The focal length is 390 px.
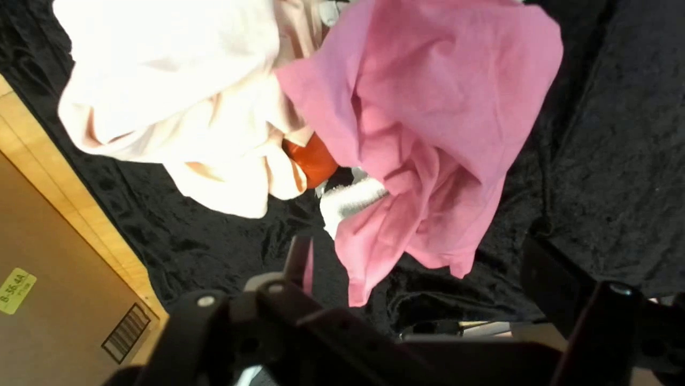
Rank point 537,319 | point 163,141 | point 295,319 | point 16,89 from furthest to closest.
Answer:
point 537,319, point 16,89, point 163,141, point 295,319

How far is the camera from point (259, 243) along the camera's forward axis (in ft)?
1.615

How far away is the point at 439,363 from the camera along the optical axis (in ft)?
0.281

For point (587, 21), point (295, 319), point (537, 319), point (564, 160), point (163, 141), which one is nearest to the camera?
point (295, 319)

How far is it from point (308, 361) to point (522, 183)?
0.370 metres

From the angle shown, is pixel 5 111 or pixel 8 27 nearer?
pixel 8 27

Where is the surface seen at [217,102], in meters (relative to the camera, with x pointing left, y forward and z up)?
(0.088, 0.270, 0.064)

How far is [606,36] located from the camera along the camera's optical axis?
13.01 inches

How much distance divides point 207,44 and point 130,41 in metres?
0.045

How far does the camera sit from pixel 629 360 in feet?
0.265

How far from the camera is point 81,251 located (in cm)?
52.0

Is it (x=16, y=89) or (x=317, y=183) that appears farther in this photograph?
(x=16, y=89)

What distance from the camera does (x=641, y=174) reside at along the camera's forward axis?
38.5cm

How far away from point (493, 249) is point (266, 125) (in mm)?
303

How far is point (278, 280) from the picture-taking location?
119 mm

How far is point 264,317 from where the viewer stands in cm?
10.9

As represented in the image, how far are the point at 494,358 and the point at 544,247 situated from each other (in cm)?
7.0

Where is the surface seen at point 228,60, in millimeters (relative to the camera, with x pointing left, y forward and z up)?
(73, 246, 85)

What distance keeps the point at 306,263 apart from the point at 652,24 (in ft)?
1.191

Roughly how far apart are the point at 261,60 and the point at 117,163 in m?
0.304

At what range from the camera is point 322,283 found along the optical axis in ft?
1.670

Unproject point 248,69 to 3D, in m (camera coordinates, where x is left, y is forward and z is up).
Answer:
(0.061, 0.251, 0.081)

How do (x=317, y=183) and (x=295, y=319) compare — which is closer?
(x=295, y=319)
